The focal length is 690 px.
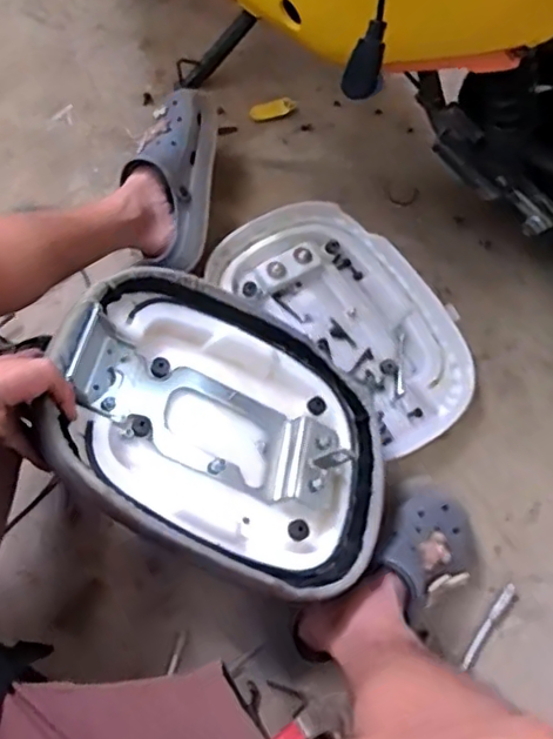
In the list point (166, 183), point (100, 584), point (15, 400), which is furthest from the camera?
point (166, 183)

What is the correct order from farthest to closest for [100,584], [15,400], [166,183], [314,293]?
[314,293] → [166,183] → [100,584] → [15,400]

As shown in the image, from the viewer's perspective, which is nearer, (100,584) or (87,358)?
(87,358)

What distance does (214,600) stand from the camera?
799 mm

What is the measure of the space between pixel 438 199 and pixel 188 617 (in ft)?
2.225

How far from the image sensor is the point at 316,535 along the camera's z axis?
72.4 cm

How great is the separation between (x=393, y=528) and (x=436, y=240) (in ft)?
1.474

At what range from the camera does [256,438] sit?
2.418ft

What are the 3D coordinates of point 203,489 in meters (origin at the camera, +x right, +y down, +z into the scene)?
(-0.074, 0.112, 0.680)

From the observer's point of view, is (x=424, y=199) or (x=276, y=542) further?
(x=424, y=199)

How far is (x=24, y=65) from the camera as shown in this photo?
976 mm

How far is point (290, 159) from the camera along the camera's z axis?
1041mm

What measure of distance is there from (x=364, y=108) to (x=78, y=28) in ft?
1.553

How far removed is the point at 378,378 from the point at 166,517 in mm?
405

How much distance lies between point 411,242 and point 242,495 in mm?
512

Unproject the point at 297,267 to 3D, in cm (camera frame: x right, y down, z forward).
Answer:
(2.4, -14.0, 94.0)

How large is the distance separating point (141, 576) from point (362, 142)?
70.5 centimetres

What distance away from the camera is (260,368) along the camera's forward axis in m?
0.768

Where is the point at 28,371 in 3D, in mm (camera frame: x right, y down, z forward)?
(-205, 1, 550)

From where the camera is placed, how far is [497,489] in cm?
92.2

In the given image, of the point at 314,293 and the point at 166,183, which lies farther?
the point at 314,293

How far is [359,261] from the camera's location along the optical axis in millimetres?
982

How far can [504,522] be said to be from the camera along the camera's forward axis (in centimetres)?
91.1
